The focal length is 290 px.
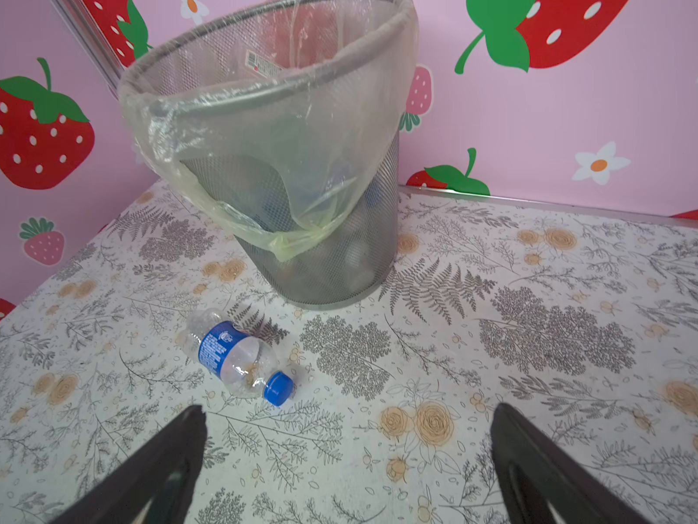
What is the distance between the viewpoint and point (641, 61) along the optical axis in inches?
12.96

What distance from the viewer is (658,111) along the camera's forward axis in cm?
35.4

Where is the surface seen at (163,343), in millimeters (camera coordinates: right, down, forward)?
(-269, 109, 428)

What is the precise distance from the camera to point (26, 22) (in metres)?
0.52

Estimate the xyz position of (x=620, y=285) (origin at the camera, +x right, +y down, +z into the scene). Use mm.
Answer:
(336, 27, 364)

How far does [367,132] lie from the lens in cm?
22.4

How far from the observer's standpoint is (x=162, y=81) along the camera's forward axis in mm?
295

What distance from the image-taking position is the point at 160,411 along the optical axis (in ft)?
1.20

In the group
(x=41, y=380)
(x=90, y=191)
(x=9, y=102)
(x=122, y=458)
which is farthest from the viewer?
(x=90, y=191)

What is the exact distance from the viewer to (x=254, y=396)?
343 mm

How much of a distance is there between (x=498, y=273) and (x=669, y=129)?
0.856ft

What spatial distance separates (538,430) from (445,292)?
32.8cm

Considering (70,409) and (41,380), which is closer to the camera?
(70,409)

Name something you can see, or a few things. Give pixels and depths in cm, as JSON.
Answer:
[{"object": "loose liner", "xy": [297, 181], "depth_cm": 21.8}]

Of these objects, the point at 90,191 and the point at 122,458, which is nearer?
the point at 122,458

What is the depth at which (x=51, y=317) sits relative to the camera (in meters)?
0.50

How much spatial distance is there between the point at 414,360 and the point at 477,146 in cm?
33.2

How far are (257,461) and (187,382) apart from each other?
0.14 meters
